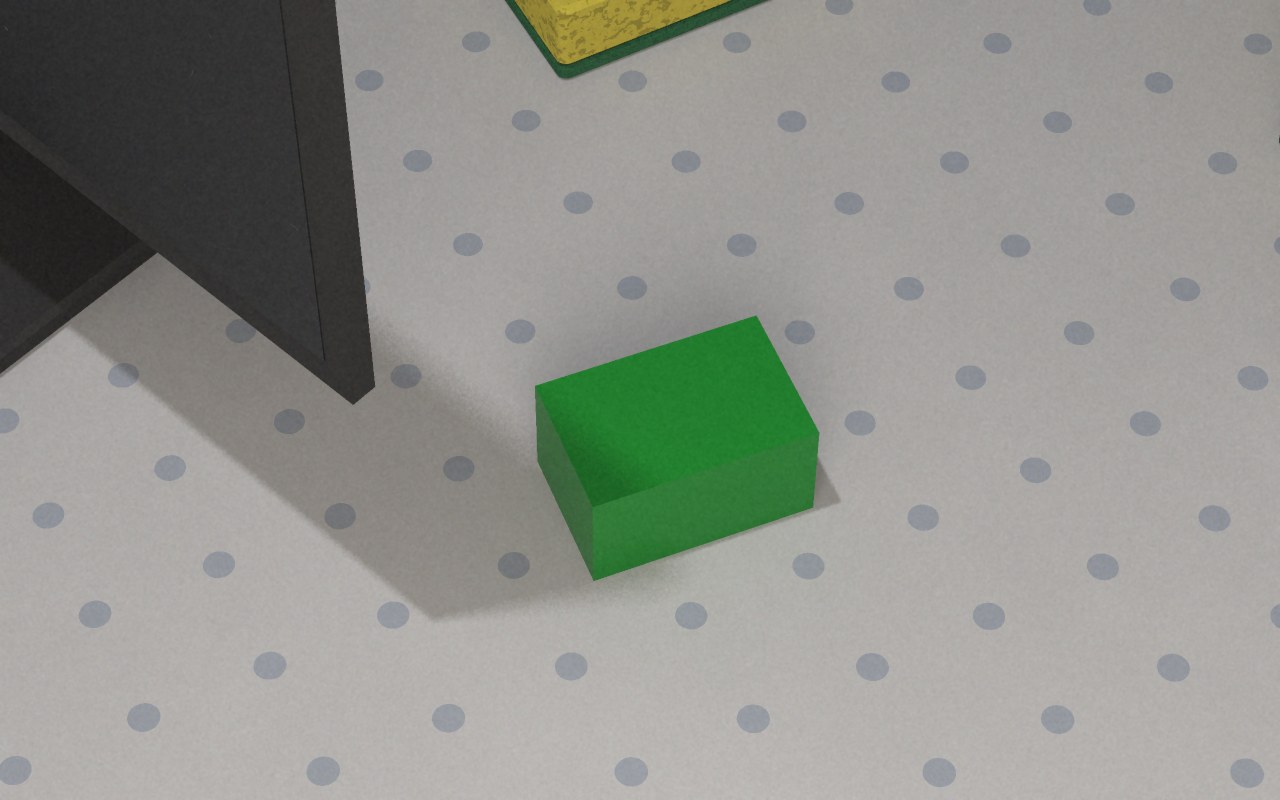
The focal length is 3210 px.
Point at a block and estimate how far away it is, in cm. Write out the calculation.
Position in the image: (676, 447)
Opposite edges: (550, 488), (803, 403)
Span in the image = √((803 - 550)² + (488 - 403)²) = 267 px
Actual span ≈ 7.8 cm
Depth = focal length · actual span / span in the image = 3210 · 7.8 / 267 = 93.8 cm
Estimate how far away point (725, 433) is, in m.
0.907
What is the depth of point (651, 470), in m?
0.899
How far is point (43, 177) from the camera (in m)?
0.998
